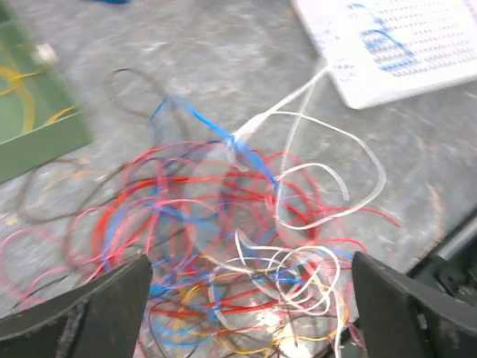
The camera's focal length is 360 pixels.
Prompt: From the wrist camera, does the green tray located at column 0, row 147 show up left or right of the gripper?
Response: Left

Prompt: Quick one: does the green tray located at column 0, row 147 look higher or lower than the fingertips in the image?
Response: Higher

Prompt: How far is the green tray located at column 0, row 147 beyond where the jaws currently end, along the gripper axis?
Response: 164 millimetres

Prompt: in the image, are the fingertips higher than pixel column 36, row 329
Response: Yes

